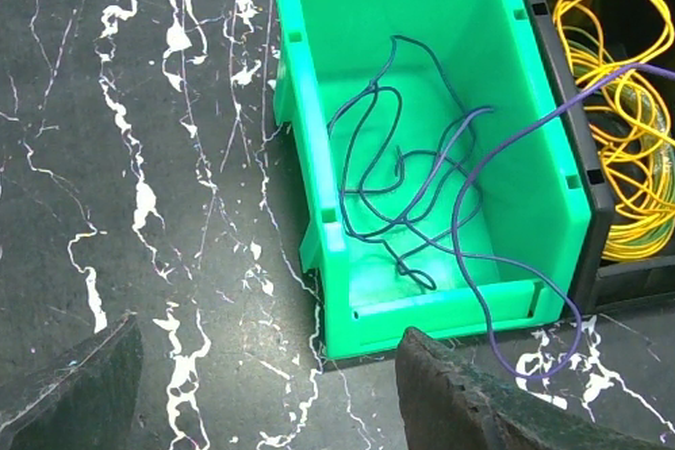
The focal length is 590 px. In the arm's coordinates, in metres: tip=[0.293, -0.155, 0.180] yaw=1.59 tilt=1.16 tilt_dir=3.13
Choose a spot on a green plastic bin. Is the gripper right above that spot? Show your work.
Green plastic bin: at (449, 3)
Going straight down, the gripper lands at: (249, 386)
Gap right in the picture ≈ 0.101 m
Gap up in the picture ≈ 0.191 m
Picture right, in the arm's axes = (cos(yaw), sin(yaw)) = (cos(1.59), sin(1.59)) = (-0.019, 1.000)
Picture up, in the arm's axes = (-sin(yaw), cos(yaw)) = (-1.000, -0.019)
Move = gap right × picture right + gap up × picture up = 0.101 × (-0.019, 1.000) + 0.191 × (-1.000, -0.019) = (-0.193, 0.097) m
Target = tip + move = (0.293, -0.155) + (-0.193, 0.097) = (0.100, -0.058) m
Length of the move = √((-0.193)² + 0.097²) = 0.216 m
Lined up (within 0.02 m)? 0.216 ≥ 0.02, so no
